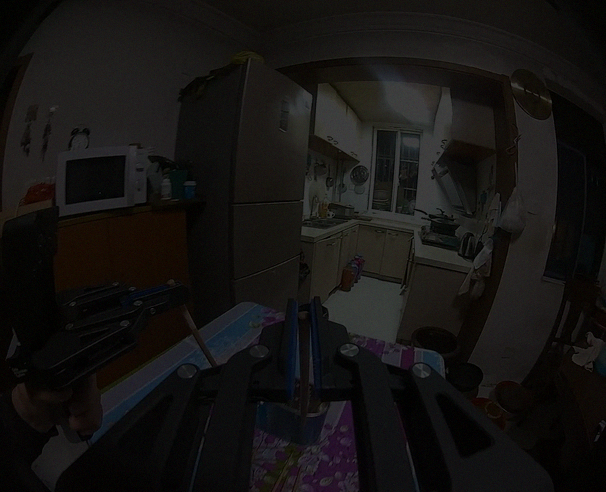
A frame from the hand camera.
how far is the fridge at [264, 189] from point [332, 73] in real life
108.6 cm
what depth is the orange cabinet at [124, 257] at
74.5 cm
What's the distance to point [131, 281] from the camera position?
79.0 cm
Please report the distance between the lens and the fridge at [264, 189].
108.1 cm
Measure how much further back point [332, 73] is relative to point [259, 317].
50.5 cm
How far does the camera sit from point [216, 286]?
112.4 cm
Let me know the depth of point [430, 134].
278.0 cm
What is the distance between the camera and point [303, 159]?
130.9 cm
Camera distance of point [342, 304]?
244.2 cm
